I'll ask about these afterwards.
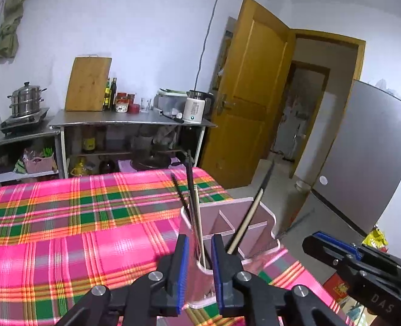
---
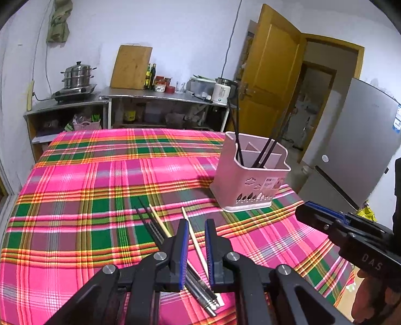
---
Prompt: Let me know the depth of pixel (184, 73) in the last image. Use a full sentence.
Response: Along the camera's viewing axis, pixel (184, 73) in the last image is 1.56 m out.

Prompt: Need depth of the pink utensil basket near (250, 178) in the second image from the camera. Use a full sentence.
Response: The pink utensil basket near (250, 178) in the second image appears at a camera distance of 0.31 m.

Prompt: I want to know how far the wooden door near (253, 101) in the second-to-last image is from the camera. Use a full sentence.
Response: The distance between the lens and the wooden door near (253, 101) in the second-to-last image is 1.67 m.

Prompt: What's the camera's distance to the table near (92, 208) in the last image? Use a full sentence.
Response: Relative to the camera, the table near (92, 208) in the last image sits at a depth of 0.26 m.

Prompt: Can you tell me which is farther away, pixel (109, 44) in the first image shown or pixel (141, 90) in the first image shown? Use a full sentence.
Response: Between pixel (109, 44) in the first image shown and pixel (141, 90) in the first image shown, the object deeper in the scene is pixel (141, 90) in the first image shown.

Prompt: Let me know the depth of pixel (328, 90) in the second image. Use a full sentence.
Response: The distance between the camera and pixel (328, 90) in the second image comes out to 2.12 m.

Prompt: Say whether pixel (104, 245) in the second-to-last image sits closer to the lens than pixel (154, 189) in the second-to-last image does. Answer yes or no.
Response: yes

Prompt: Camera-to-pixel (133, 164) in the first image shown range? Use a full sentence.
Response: The camera depth at pixel (133, 164) in the first image shown is 1.43 m.

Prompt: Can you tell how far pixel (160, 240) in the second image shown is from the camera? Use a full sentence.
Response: The camera depth at pixel (160, 240) in the second image shown is 0.24 m.

